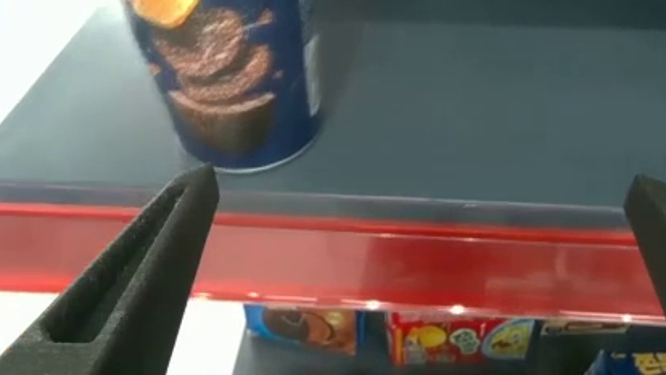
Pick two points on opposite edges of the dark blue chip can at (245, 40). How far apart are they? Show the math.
True span ≈ 5.7 cm
Opposite edges: (142, 49), (304, 35)
Span in pixels = √((304 − 142)² + (49 − 35)²) = 163 px
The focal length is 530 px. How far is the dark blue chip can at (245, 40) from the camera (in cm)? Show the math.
Distance from the camera = focal length × true span ÷ span in pixels = 530 × 5.7 ÷ 163 = 18.5 cm
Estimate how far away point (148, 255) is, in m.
0.096
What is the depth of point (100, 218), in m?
0.209
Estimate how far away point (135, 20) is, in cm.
17.6
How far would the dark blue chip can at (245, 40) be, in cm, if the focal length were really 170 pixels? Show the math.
Distance from the camera = focal length × true span ÷ span in pixels = 170 × 5.7 ÷ 163 = 5.9 cm
